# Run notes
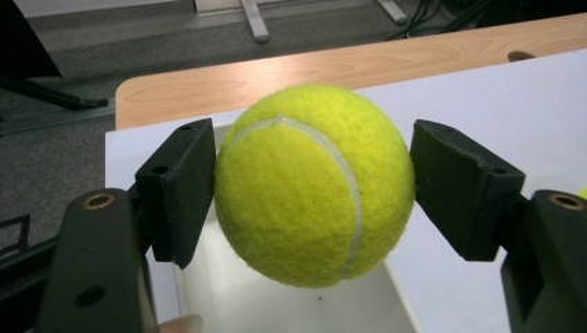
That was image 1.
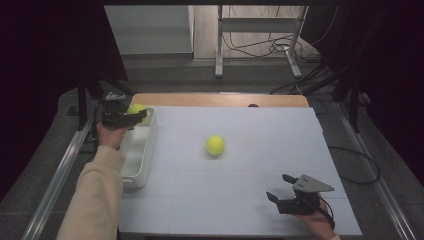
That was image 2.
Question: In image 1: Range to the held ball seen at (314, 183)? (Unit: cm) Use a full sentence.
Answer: Relative to the camera, the held ball seen at (314, 183) sits at a depth of 8.3 cm.

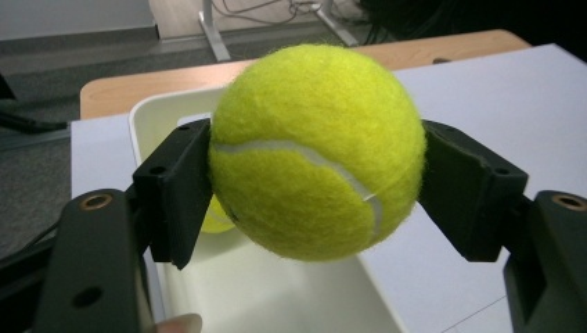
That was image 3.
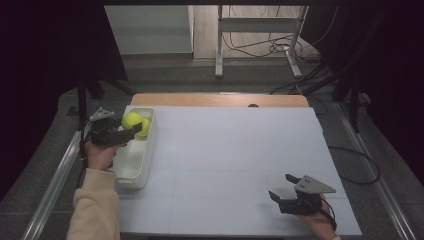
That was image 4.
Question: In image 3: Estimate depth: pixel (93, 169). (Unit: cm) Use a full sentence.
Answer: The depth at pixel (93, 169) is 27.6 cm.

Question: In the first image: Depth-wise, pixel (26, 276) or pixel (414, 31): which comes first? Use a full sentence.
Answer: Comparing pixel (26, 276) with pixel (414, 31), the nearer to the camera is pixel (26, 276).

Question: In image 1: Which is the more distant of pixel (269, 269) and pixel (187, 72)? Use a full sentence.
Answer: Comparing pixel (187, 72) and pixel (269, 269), the more distant object is pixel (187, 72).

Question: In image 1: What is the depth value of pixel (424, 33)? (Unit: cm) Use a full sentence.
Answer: Pixel (424, 33) is at a depth of 163.1 cm.

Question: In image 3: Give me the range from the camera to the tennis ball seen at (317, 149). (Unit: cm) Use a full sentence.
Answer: Measured from the camera, the tennis ball seen at (317, 149) is 7.7 cm away.

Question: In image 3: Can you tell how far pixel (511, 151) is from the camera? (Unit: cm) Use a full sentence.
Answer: Seen from the camera, pixel (511, 151) lies at a depth of 36.4 cm.

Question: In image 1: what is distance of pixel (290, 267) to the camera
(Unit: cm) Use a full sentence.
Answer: Pixel (290, 267) sits 9.1 cm from the camera.

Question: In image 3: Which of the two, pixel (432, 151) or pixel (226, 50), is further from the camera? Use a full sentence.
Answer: Looking at pixel (432, 151) and pixel (226, 50), the one further back is pixel (226, 50).

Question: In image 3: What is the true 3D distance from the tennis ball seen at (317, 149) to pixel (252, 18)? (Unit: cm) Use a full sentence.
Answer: The tennis ball seen at (317, 149) and pixel (252, 18) are 207.5 cm apart.

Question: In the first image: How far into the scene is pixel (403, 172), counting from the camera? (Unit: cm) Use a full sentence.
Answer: The image puts pixel (403, 172) at a depth of 9.4 cm.

